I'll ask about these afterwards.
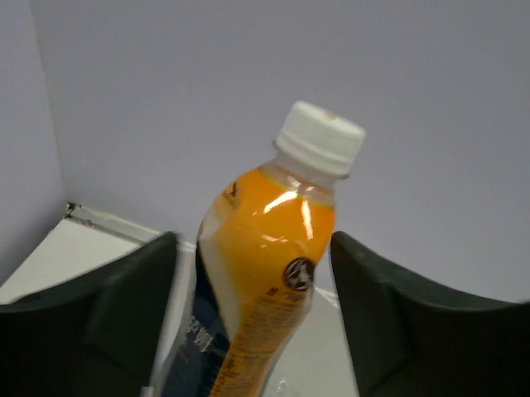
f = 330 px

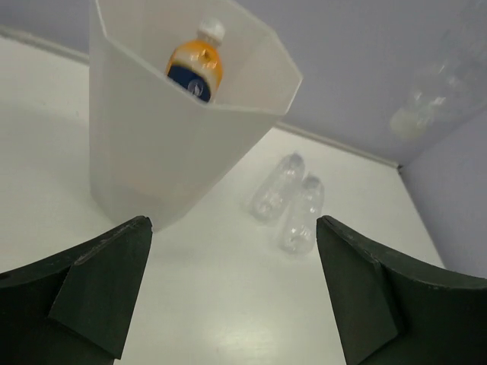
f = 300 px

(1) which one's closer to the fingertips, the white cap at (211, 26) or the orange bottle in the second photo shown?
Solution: orange bottle
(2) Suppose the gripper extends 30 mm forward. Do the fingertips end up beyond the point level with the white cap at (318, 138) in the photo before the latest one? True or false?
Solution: true
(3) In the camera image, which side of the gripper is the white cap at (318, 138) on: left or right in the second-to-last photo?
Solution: right
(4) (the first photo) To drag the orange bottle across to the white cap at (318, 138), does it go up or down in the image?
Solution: up
